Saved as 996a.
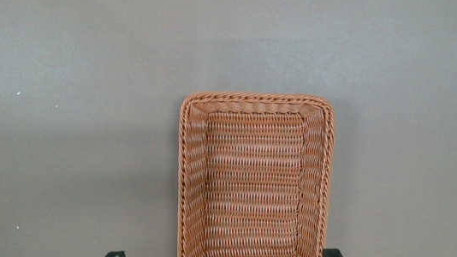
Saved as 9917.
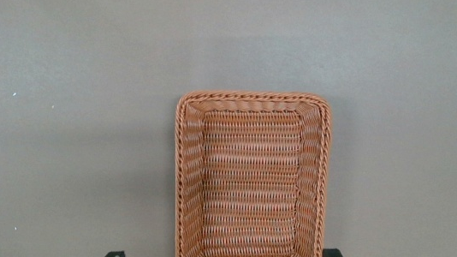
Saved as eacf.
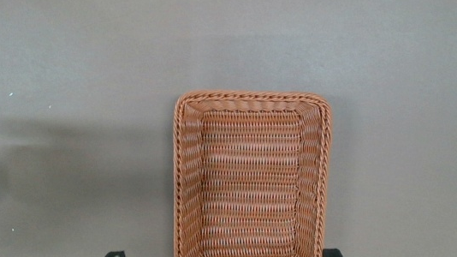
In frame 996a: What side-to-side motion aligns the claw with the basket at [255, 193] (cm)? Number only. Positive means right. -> 3.0
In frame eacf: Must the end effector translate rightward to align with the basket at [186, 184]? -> no
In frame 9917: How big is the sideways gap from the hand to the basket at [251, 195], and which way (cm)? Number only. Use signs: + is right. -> 2.4
